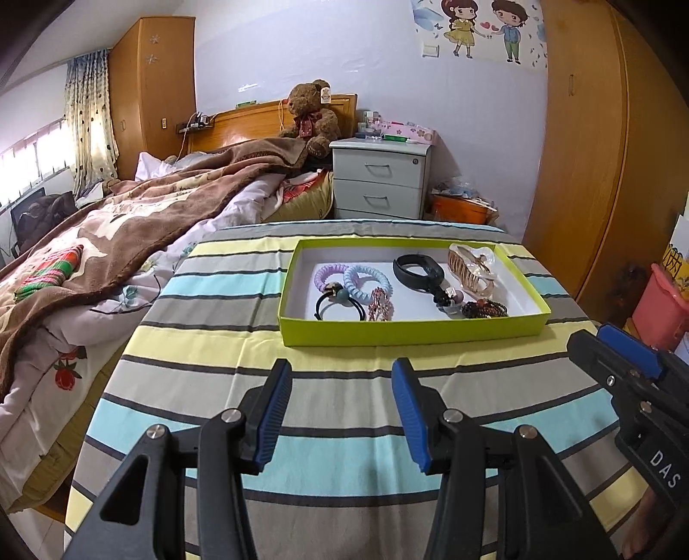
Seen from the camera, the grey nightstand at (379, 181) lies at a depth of 40.1 in.
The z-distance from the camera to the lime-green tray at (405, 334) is 8.8 in.
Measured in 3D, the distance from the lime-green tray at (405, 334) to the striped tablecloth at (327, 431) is 4.1 in.
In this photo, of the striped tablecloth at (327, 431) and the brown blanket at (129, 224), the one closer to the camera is the striped tablecloth.
